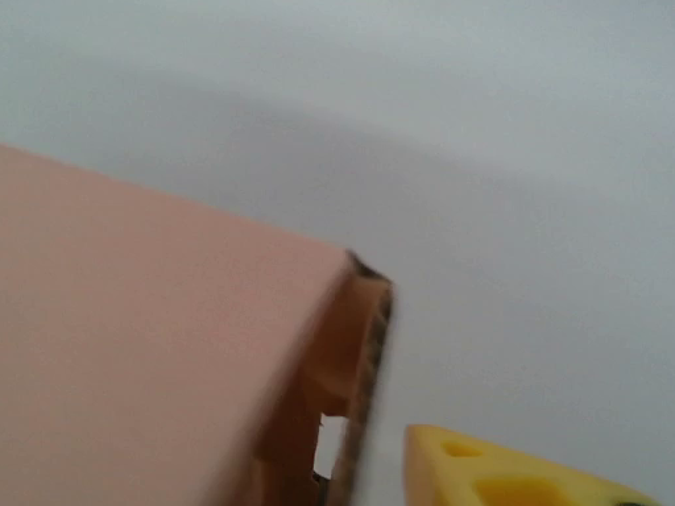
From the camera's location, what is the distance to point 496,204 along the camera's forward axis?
27.9 centimetres

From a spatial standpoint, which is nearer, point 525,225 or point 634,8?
point 525,225

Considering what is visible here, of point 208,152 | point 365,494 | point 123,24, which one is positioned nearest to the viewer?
point 365,494

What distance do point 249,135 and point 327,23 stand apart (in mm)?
103

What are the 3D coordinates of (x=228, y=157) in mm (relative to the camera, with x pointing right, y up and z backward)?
(-62, 54, -289)

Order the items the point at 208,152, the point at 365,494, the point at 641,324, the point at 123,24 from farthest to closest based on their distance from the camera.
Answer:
1. the point at 123,24
2. the point at 208,152
3. the point at 641,324
4. the point at 365,494

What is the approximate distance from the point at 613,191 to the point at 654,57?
0.368 ft

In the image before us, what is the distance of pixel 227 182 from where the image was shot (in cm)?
28.2

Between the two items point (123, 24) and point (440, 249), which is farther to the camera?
point (123, 24)

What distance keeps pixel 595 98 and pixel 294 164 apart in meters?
0.186

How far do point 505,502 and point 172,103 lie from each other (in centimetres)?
29.2

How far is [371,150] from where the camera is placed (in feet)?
0.961

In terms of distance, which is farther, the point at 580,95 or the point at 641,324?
the point at 580,95

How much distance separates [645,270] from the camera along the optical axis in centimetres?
26.4

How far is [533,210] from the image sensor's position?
279mm

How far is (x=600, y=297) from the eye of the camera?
0.844 ft

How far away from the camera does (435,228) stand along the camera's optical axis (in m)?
0.272

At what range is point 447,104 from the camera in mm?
310

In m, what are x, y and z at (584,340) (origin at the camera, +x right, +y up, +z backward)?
(0.117, -0.042, -0.247)

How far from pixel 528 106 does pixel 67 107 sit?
0.276 m

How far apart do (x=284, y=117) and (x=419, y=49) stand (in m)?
0.101

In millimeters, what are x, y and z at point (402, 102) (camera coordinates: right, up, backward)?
(39, 90, -310)

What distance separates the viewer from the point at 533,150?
296 millimetres
